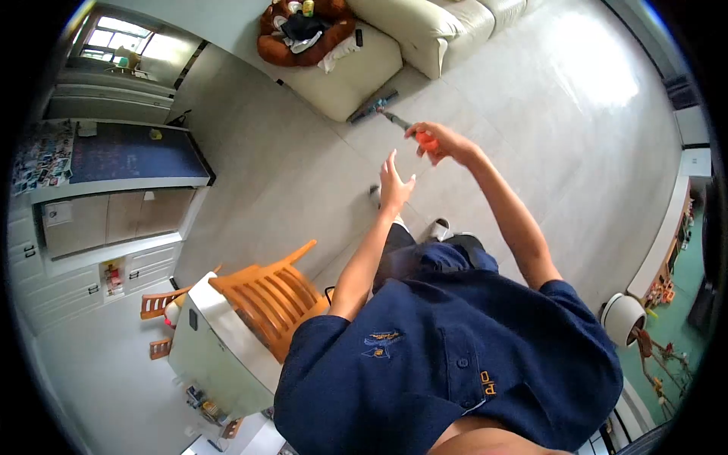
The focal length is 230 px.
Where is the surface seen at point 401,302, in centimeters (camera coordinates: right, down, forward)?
(6.0, 10.8, 36.8)

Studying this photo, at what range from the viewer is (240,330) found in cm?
126.9

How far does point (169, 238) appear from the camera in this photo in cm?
227.9

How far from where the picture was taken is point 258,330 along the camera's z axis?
0.781 m

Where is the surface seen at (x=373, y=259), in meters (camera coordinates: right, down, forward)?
(0.019, 0.052, 0.518)

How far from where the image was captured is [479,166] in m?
0.374

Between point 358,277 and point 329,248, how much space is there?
121.4 centimetres

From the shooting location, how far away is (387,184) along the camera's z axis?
23.57 inches

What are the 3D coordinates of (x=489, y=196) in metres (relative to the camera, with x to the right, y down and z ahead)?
(0.233, -0.073, 0.387)

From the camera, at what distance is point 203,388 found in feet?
4.473

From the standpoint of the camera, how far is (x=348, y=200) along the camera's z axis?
1.617 meters

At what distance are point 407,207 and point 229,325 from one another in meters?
1.424

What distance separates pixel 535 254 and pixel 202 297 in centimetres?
167.1

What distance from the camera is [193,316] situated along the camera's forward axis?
117.9 cm

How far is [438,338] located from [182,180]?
249.1 centimetres

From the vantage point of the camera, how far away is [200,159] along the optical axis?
1796 millimetres

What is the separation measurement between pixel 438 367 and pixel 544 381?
12.3 cm
